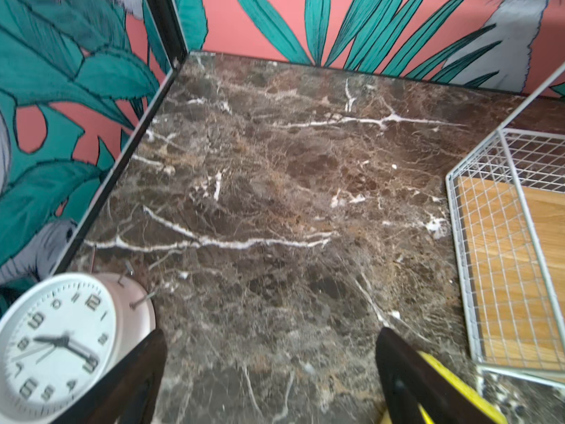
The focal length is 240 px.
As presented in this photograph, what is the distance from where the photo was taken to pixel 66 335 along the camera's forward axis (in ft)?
0.615

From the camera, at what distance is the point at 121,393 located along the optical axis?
0.218 feet

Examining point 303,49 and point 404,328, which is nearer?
point 404,328

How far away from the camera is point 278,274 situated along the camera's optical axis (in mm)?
260

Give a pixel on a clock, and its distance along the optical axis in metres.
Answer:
(50,344), 0.184 metres

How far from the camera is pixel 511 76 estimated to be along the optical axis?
0.411 m

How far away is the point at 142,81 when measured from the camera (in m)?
0.394

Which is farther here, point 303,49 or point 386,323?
point 303,49

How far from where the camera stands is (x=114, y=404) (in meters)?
0.064

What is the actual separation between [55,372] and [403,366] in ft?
0.806

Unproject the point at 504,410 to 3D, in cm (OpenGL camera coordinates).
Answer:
(19.0, -15.9, -22.1)

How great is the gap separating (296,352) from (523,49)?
20.50 inches

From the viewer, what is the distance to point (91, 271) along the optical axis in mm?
251

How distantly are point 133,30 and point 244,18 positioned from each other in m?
0.179

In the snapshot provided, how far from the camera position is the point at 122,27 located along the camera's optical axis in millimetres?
331

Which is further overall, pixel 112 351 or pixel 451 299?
pixel 451 299

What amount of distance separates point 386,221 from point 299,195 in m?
0.106

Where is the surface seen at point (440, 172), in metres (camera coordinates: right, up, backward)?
(0.207, 0.050, -0.325)
